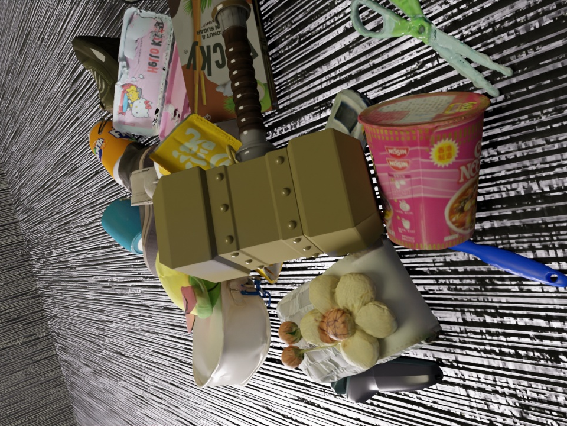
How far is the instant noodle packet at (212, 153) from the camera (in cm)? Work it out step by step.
Opposite edges: (160, 142), (282, 265)
Physical size parallel to the image plane ~ 21.8 cm
Apparent size = sqrt((282 - 160)**2 + (265 - 142)**2) = 173 px
Focal length ~ 540 px
Depth = focal length * physical size / apparent size = 540 * 21.8 / 173 = 68.0 cm
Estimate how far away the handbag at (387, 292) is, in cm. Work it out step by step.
Opposite edges: (301, 370), (432, 311)
Physical size parallel to the image plane ~ 14.6 cm
Apparent size = sqrt((432 - 301)**2 + (370 - 311)**2) = 144 px
Depth = focal length * physical size / apparent size = 540 * 14.6 / 144 = 54.8 cm
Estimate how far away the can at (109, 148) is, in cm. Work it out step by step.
Opposite edges: (98, 120), (124, 185)
Physical size parallel to the image plane ~ 13.3 cm
Apparent size = sqrt((124 - 98)**2 + (185 - 120)**2) = 70 px
Depth = focal length * physical size / apparent size = 540 * 13.3 / 70 = 102.6 cm
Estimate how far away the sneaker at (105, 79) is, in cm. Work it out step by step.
Opposite edges: (89, 36), (142, 135)
Physical size parallel to the image plane ~ 19.3 cm
Apparent size = sqrt((142 - 89)**2 + (135 - 36)**2) = 112 px
Depth = focal length * physical size / apparent size = 540 * 19.3 / 112 = 93.1 cm
